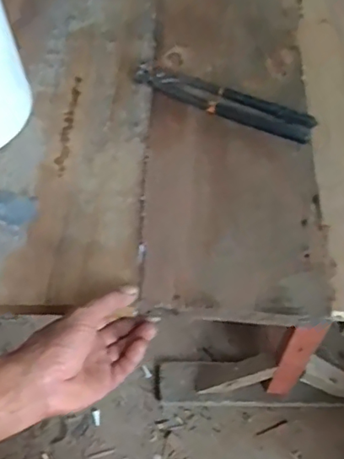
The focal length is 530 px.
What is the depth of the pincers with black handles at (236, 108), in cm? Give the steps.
Edge pixels: (134, 72), (310, 130)
Real span: about 22.1 cm
Span in the image = sqrt((310 - 134)^2 + (130 - 72)^2) = 185 px
Depth = focal length * real span / span in the image = 530 * 22.1 / 185 = 63.3 cm
